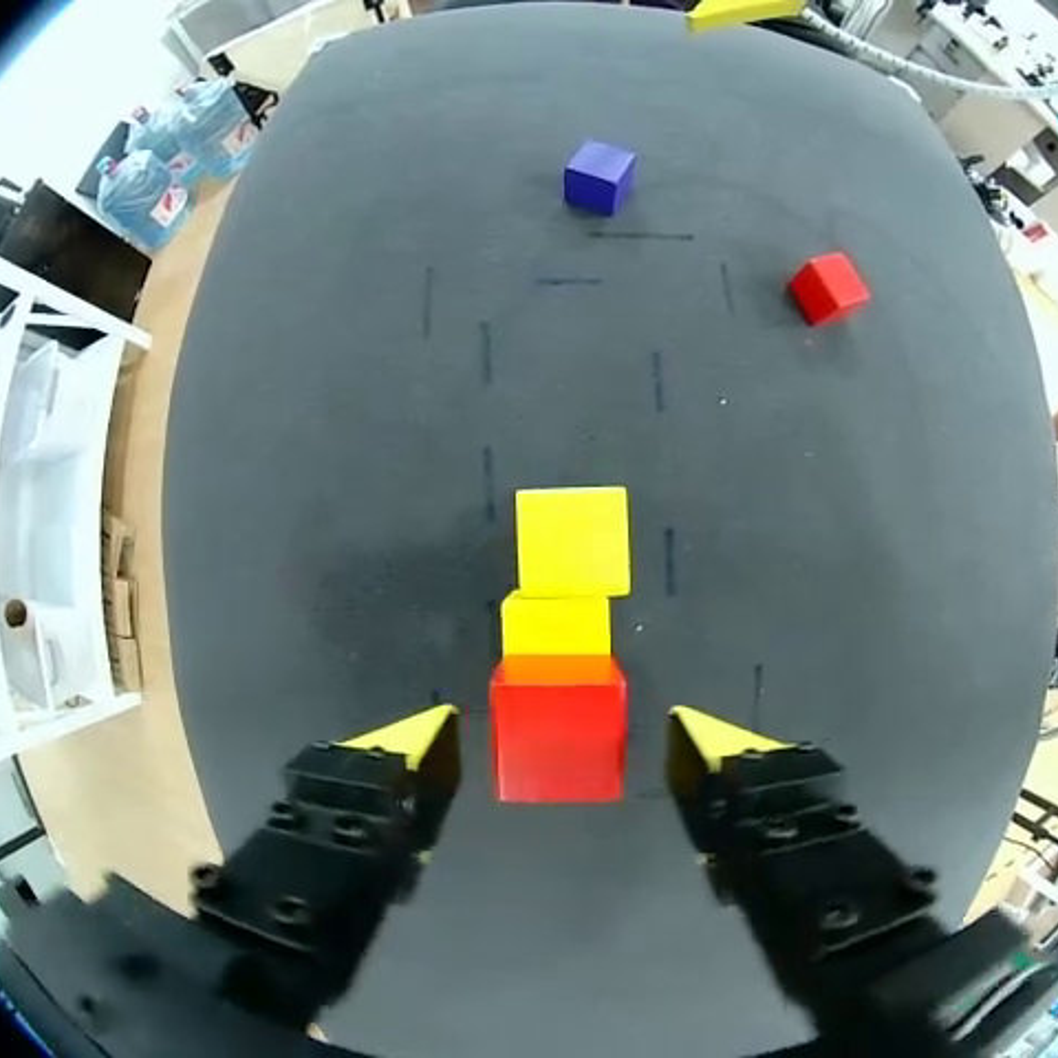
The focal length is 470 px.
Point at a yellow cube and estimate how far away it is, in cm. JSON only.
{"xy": [571, 530], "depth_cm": 12.7}
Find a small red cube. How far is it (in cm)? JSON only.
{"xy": [827, 287], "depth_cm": 18.8}
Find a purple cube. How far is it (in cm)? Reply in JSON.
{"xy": [600, 170], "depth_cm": 18.7}
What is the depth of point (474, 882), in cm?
21.4
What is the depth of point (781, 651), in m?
0.216
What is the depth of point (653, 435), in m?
0.217
